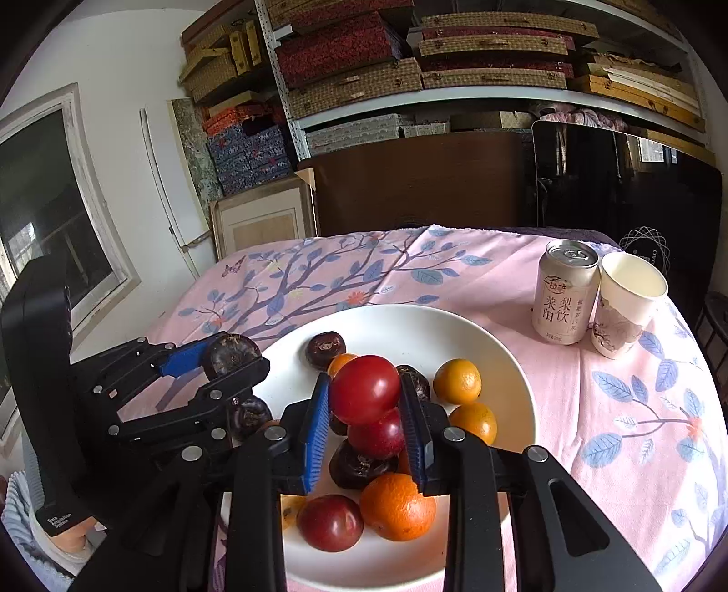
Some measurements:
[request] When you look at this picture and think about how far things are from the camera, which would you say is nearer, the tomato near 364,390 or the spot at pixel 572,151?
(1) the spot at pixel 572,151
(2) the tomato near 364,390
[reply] (2) the tomato near 364,390
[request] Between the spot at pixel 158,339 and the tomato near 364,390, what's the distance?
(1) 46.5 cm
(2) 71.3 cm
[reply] (1) 46.5 cm
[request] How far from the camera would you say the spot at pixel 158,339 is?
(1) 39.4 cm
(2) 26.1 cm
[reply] (1) 39.4 cm
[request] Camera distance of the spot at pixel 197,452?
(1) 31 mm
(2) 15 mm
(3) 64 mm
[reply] (3) 64 mm
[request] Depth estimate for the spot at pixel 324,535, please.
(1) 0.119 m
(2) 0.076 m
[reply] (1) 0.119 m
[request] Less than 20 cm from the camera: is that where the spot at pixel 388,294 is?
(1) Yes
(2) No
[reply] (2) No
